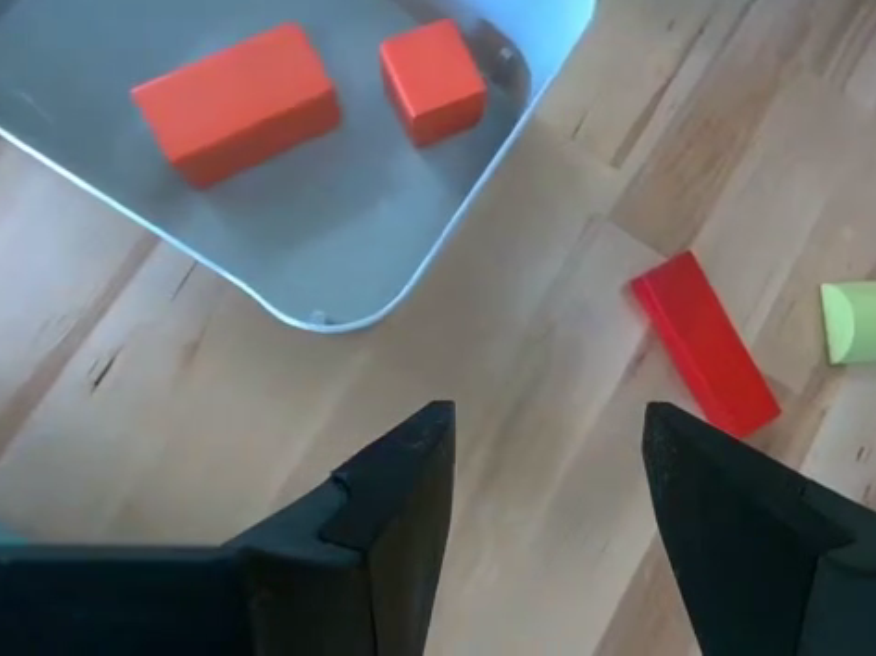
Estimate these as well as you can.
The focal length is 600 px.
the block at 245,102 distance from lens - 20cm.
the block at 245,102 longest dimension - 6cm.
